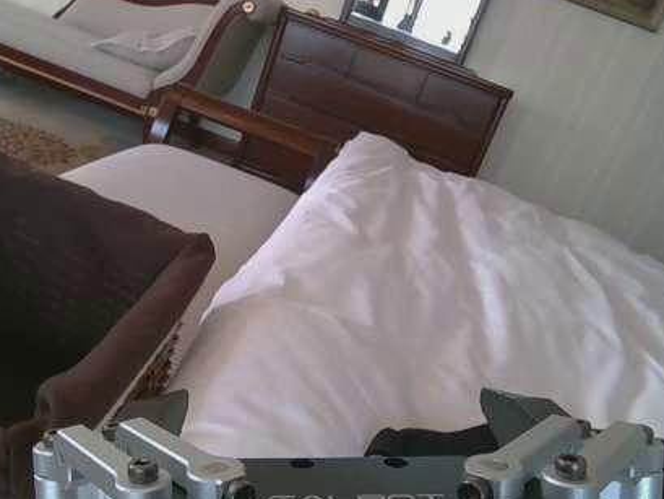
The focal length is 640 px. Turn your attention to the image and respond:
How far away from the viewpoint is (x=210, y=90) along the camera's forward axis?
9.760 feet

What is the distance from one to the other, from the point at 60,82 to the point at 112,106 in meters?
0.248

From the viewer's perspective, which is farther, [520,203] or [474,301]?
[520,203]

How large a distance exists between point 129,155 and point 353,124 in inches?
68.64

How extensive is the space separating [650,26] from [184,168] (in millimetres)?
2748

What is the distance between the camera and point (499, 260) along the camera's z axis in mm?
942

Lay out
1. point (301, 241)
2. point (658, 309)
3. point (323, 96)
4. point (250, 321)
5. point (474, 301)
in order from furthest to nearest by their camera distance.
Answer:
point (323, 96) > point (658, 309) > point (474, 301) > point (301, 241) > point (250, 321)

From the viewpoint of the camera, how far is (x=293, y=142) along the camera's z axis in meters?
1.625

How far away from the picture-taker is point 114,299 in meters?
0.515

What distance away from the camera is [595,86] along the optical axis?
3.319 metres

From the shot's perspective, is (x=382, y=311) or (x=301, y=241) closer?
(x=382, y=311)

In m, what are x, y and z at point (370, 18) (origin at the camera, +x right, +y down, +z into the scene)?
(0.197, -1.178, 3.293)

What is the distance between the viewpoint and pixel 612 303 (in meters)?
0.981

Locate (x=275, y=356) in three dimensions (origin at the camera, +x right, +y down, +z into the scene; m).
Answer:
(-0.037, 0.069, 0.410)

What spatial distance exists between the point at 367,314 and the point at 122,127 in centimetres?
286.2

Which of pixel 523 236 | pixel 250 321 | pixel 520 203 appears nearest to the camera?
pixel 250 321

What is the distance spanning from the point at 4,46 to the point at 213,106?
173.1 cm

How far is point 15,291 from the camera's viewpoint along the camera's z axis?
524mm

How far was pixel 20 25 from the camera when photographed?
2798 mm

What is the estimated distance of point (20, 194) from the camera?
0.509 metres

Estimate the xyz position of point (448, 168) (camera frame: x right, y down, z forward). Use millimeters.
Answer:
(547, -381, 3047)

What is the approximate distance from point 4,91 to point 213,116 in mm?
1939

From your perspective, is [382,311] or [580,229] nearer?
[382,311]
